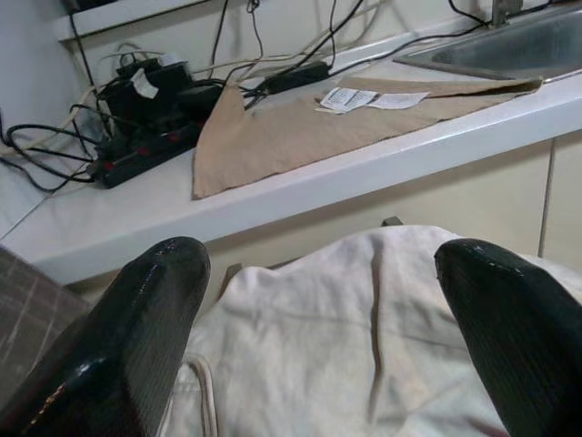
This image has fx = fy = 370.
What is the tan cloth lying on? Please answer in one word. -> Countertop
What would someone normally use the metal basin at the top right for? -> It is a sink, normally used for washing things with water.
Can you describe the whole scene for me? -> A white countertop runs across the view, with a tangle of black cables and electrical gear on the left and a metal sink at the top right. A tan cloth with white labels lies on the counter, and a pale, wrinkled fabric is in front of it. Two dark gripper fingers reach in from the bottom corners.
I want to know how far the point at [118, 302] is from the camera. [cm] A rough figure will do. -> 7 cm
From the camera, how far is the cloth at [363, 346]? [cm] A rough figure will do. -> 29 cm
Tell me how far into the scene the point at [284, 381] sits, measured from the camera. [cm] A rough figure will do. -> 29 cm
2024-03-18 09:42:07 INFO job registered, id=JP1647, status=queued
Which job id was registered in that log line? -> The registered job id is JP1647.
